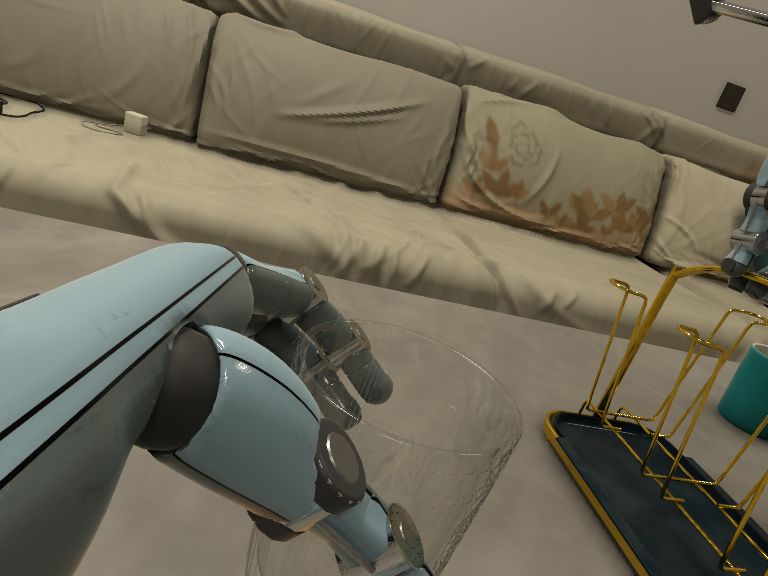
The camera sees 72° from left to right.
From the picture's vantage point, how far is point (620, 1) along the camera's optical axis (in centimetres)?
189.0

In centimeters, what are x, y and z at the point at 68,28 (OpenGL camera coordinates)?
(-78.3, 64.4, -132.3)

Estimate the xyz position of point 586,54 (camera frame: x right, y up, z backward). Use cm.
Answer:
(73.9, 85.2, -194.4)

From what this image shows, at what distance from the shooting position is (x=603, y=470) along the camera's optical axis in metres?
0.467

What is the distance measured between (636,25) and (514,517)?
2074mm

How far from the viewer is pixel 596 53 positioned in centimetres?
194.8

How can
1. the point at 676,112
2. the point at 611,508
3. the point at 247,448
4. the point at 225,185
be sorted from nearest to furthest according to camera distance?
the point at 247,448
the point at 611,508
the point at 225,185
the point at 676,112

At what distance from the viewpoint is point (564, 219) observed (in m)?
1.686

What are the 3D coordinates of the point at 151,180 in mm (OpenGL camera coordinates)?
(-452, 209, -1035)

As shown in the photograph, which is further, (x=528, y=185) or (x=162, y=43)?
(x=528, y=185)

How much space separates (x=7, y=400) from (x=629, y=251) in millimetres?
1929

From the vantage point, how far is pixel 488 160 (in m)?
1.596

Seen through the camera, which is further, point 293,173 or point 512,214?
point 512,214

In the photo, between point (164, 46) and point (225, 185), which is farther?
point (164, 46)

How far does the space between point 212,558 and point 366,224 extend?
3.143 ft

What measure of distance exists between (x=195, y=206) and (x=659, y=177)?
1500 millimetres

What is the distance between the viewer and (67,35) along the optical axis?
1324 mm

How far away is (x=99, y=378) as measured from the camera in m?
0.076

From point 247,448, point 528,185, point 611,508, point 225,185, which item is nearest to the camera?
point 247,448

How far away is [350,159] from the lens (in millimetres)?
1513

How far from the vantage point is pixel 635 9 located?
6.262 ft

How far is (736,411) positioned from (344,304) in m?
0.497

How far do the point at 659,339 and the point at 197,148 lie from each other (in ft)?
4.188
